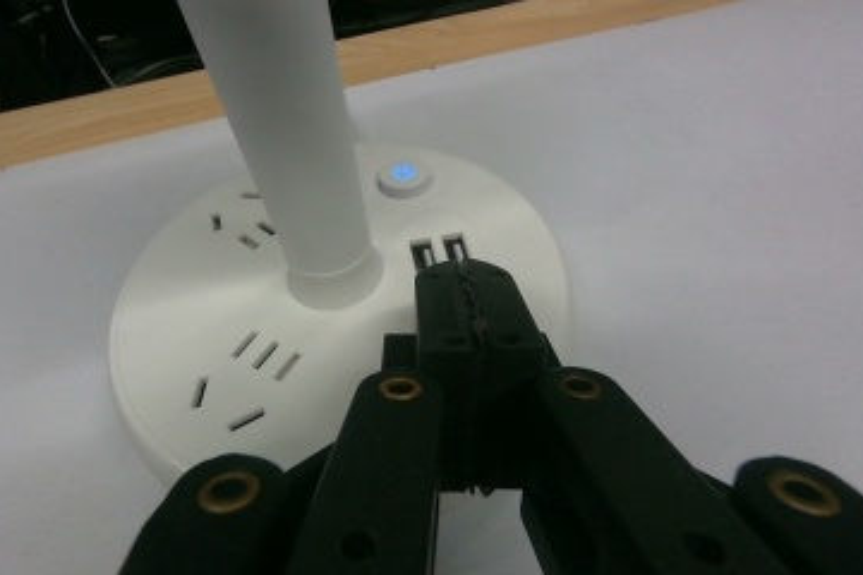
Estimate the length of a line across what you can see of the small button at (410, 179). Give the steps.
Real size ≈ 1.6 cm
Opposite edges: (377, 179), (432, 179)
Size in pixels = 432 − 377 = 55 px
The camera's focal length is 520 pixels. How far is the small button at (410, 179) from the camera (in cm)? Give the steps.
Depth = focal length × real size ÷ size in pixels = 520 × 1.6 ÷ 55 = 15.1 cm
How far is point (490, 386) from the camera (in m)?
0.08
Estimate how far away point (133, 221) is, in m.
0.20
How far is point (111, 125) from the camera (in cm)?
28.4
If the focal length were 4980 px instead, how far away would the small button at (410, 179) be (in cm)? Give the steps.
Depth = focal length × real size ÷ size in pixels = 4980 × 1.6 ÷ 55 = 144.9 cm
